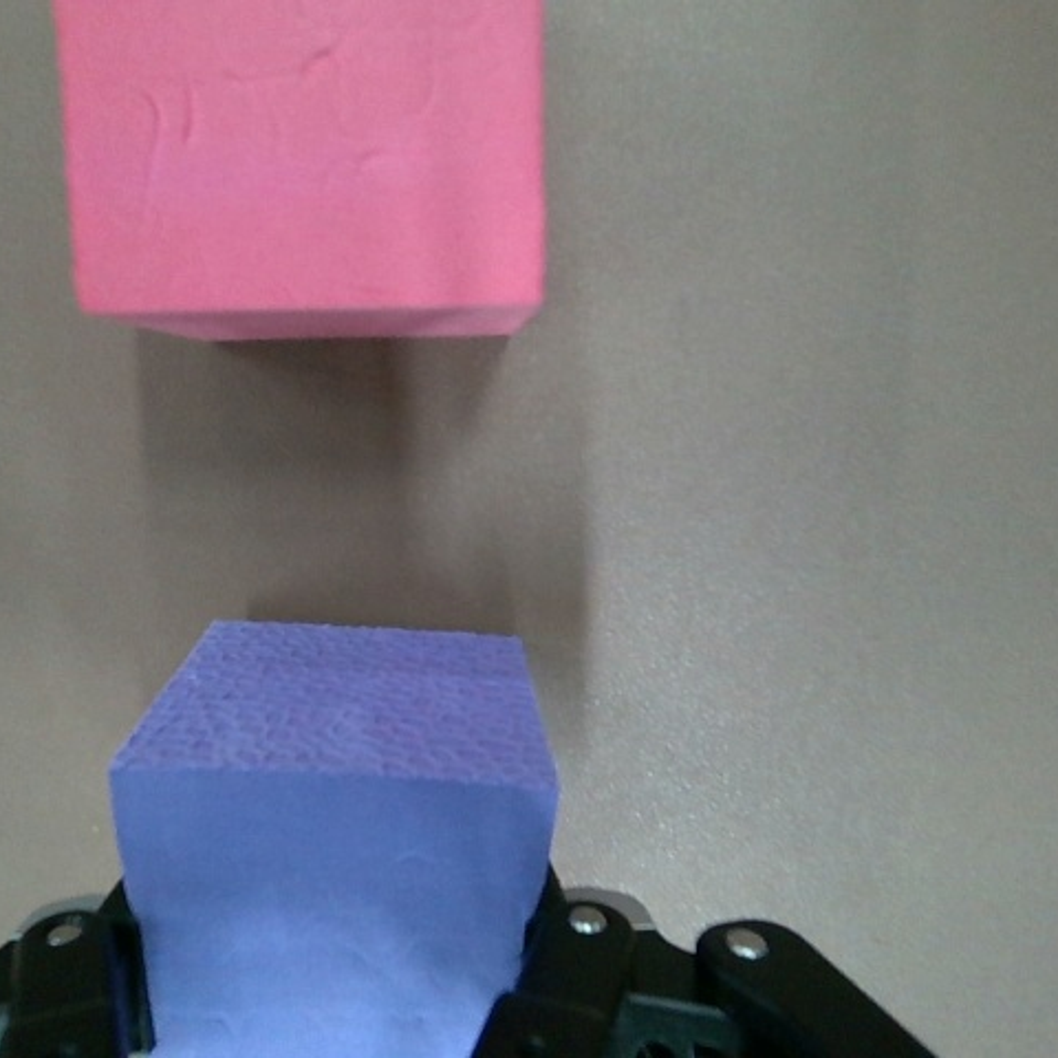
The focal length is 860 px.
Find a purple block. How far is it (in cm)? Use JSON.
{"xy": [331, 816], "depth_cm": 10.9}
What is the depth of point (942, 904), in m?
0.18
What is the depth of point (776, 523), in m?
0.16
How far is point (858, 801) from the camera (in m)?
0.17
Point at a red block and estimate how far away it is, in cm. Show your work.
Pixel: (300, 153)
Endpoints: (67, 170), (543, 170)
Size in pixels = 543 - 67 = 476 px
Physical size ≈ 5.8 cm
Depth = focal length · physical size / size in pixels = 860 · 5.8 / 476 = 10.5 cm
